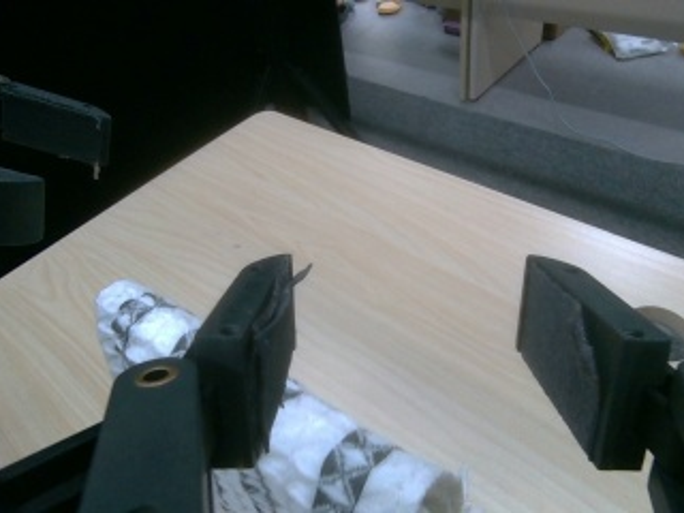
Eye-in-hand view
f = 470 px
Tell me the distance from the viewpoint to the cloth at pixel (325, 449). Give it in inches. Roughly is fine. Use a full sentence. The cloth at pixel (325, 449) has a depth from the camera of 5 inches.
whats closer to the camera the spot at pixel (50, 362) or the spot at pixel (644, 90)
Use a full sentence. Of the spot at pixel (50, 362) and the spot at pixel (644, 90), nearest the camera position is the spot at pixel (50, 362).
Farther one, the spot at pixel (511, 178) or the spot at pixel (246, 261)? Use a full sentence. Of the spot at pixel (511, 178) and the spot at pixel (246, 261), the more remote from the camera is the spot at pixel (511, 178).
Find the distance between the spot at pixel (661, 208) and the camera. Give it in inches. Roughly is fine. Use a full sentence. Measured from the camera, the spot at pixel (661, 208) is 48 inches away.
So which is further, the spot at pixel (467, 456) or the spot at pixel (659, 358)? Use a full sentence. Checking the spot at pixel (467, 456) against the spot at pixel (659, 358), the farther from the camera turns out to be the spot at pixel (467, 456).
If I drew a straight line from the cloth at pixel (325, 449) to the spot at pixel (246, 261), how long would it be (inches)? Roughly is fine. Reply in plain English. Straight-line distance, the cloth at pixel (325, 449) to the spot at pixel (246, 261): 14 inches.
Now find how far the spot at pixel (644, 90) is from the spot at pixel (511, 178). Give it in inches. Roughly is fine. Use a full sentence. The real-world distance between the spot at pixel (511, 178) and the spot at pixel (644, 90) is approximately 27 inches.
